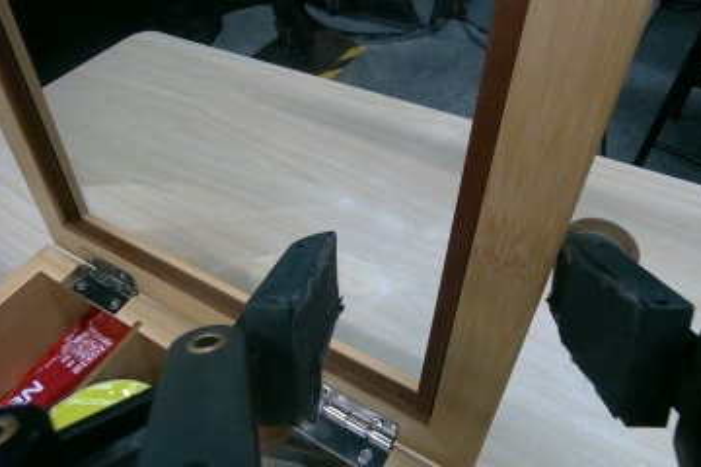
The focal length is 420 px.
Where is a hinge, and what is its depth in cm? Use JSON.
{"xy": [106, 287], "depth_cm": 19.7}
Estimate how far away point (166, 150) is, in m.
0.361
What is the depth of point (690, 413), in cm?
6.4
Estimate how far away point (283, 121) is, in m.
0.375
